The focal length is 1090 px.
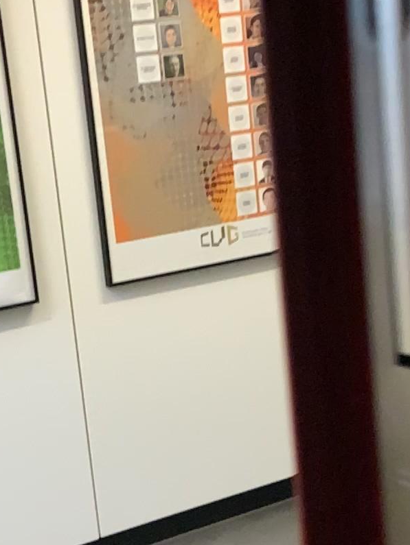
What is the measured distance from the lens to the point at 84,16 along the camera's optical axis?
308cm

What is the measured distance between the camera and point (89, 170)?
3149 millimetres

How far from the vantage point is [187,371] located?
11.2ft

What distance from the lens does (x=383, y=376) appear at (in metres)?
0.29

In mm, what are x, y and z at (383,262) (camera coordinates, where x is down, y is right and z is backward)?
(-2, 45, -278)

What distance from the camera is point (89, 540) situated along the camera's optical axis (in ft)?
10.8

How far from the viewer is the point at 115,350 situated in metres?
3.27

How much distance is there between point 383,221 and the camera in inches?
10.9

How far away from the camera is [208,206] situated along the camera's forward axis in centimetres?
337

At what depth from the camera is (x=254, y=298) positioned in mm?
3520
